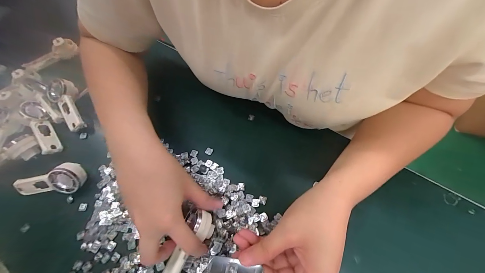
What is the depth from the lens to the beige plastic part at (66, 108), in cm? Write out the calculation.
Edges: (53, 80), (85, 127)
Physical span across the line of sight ≈ 9.4 cm
Apparent span = sqrt((85 - 53)^2 + (127 - 80)^2) = 57 px
Focal length ≈ 220 px
Distance from the camera = focal length * physical span / apparent span = 220 * 9.4 / 57 = 36.3 cm
